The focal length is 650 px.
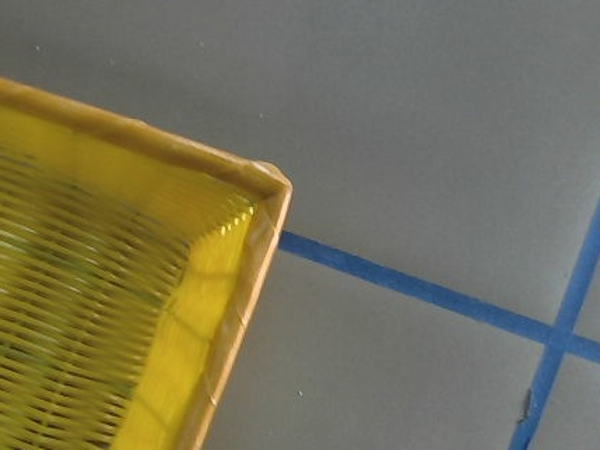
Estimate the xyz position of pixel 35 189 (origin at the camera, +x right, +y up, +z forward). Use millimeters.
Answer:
(-129, 17, 312)

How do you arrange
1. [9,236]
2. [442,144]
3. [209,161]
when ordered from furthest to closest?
[442,144] → [9,236] → [209,161]

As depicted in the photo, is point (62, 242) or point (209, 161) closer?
point (209, 161)

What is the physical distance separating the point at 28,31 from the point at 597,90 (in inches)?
11.43

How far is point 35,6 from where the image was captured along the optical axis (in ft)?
1.072

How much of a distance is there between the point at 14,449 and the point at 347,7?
274mm

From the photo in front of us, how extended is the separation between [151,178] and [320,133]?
0.093 m

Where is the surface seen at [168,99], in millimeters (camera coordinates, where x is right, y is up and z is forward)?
(-67, 63, 327)

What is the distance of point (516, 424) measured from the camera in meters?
0.326

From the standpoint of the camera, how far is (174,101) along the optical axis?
12.89 inches

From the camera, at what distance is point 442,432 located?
1.064 feet

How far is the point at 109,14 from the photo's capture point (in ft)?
1.077

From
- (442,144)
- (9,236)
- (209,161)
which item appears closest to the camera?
(209,161)

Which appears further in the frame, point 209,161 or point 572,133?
point 572,133

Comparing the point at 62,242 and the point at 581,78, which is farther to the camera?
the point at 581,78

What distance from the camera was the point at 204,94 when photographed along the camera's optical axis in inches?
12.92

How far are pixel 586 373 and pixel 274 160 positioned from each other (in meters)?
0.192

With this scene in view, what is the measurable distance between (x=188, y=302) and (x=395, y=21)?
176 millimetres

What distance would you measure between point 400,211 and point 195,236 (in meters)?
0.104

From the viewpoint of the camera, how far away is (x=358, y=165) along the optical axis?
1.081 feet

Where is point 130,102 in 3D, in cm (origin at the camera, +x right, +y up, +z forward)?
(-8.5, 6.2, 32.6)

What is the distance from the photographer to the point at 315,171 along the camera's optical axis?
0.329 metres

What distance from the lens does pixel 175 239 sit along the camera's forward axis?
1.026 ft
